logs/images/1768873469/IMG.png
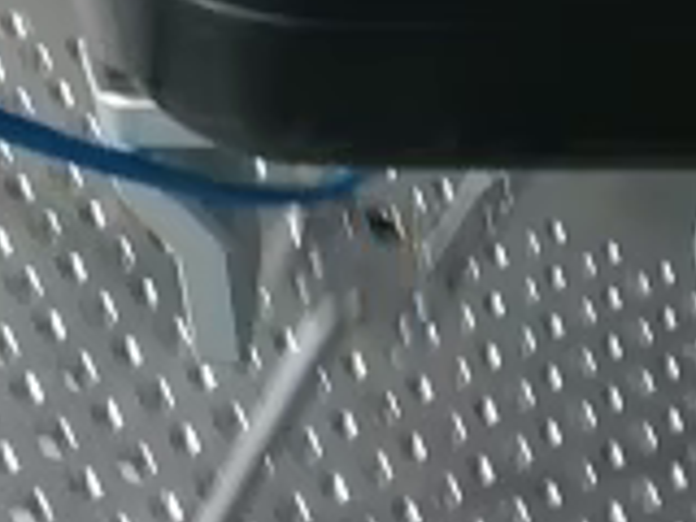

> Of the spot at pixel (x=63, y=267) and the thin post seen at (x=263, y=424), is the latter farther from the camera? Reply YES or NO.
NO
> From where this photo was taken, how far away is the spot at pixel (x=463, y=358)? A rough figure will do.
about 0.38 metres
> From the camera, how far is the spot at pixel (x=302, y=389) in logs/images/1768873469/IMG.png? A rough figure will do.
about 0.26 metres
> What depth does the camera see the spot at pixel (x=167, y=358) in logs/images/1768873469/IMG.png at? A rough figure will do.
about 0.35 metres
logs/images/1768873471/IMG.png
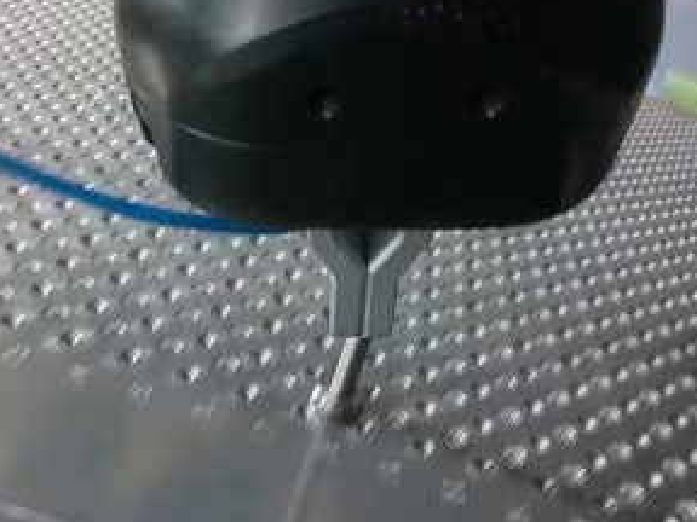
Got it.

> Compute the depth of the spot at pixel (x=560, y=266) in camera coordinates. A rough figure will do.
about 0.38 metres
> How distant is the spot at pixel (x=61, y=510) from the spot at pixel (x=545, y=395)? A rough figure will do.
about 0.18 metres
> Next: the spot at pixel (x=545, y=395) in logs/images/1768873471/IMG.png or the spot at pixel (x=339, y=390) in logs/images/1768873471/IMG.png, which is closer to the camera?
the spot at pixel (x=339, y=390) in logs/images/1768873471/IMG.png
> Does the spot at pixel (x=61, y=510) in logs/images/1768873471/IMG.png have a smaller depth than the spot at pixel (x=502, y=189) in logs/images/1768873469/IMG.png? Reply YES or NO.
YES
